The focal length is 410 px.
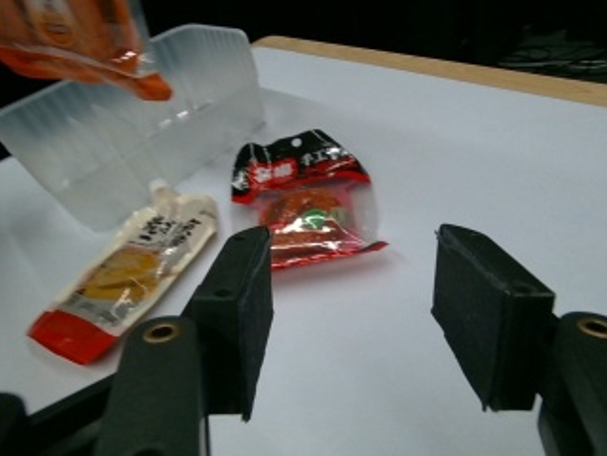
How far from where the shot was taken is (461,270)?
8.5 cm

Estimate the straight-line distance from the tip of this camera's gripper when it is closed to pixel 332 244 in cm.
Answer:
16.2

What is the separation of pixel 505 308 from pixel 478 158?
28.7 cm

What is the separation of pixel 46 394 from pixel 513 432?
269 millimetres

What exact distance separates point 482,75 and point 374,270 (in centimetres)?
30.4

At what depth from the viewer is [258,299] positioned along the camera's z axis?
84 millimetres

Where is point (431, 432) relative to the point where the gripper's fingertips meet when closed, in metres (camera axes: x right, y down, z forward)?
(0.046, 0.088, 0.077)

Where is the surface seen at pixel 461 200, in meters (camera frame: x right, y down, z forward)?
(0.115, -0.020, 0.295)

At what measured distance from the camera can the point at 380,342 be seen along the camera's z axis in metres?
0.229

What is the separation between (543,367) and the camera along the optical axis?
2.63 inches

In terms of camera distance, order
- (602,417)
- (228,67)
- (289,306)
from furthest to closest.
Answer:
(228,67), (289,306), (602,417)

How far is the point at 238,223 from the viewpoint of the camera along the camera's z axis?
0.337 m

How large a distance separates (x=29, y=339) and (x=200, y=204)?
157 mm

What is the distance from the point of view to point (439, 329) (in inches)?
8.89

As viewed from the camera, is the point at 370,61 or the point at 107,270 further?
the point at 370,61

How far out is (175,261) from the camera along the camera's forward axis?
0.306 m

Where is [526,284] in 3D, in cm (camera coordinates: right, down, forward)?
(3.9, 1.0, 6.9)

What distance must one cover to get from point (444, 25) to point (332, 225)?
1.570 meters

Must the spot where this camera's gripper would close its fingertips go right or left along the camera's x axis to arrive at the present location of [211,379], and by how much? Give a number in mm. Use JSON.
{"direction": "left", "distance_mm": 30}

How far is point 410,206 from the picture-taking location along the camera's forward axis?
30.4 cm

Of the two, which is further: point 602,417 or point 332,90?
point 332,90

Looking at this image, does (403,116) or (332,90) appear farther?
(332,90)

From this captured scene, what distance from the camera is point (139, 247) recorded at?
0.328 meters

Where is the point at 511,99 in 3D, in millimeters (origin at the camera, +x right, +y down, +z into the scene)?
(194, -120, 376)

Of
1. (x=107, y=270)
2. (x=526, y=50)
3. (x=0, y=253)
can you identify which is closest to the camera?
(x=107, y=270)

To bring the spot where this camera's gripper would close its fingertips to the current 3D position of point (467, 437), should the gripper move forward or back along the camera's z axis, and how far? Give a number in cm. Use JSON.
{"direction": "forward", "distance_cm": 7.1}

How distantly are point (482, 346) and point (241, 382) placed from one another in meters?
0.045
